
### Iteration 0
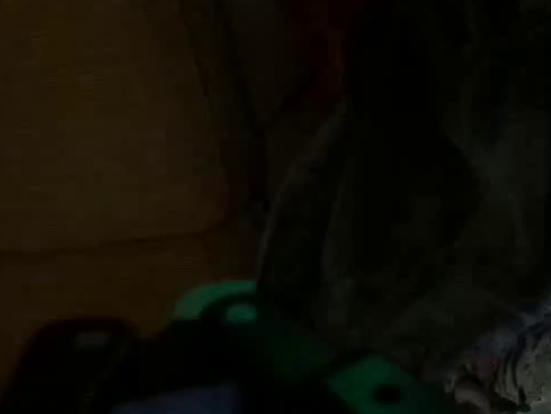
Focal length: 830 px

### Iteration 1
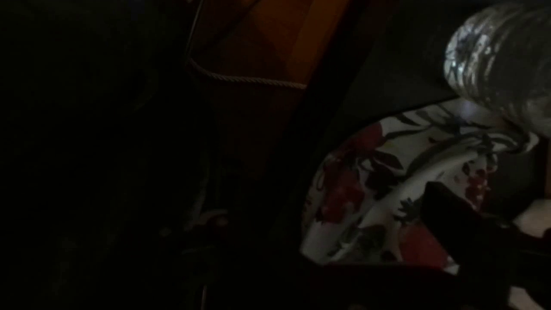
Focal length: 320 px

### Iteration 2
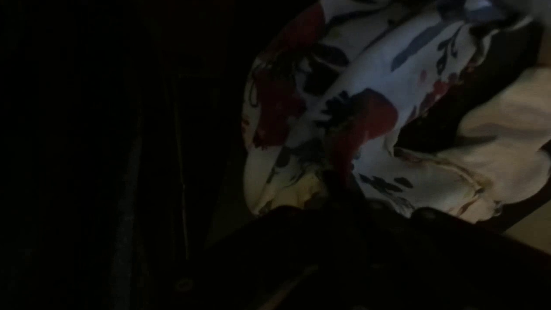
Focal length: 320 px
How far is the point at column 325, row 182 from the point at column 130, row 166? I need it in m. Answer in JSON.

{"result_m": 0.150}

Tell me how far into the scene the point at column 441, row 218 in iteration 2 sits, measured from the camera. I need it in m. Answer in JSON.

{"result_m": 0.117}

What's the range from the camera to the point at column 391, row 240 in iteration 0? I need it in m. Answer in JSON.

{"result_m": 0.724}

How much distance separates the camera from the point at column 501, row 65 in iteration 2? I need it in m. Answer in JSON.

{"result_m": 0.239}

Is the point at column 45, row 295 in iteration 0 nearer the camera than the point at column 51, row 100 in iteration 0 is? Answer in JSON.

{"result": false}

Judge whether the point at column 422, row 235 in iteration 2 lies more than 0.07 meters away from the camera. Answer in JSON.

{"result": true}

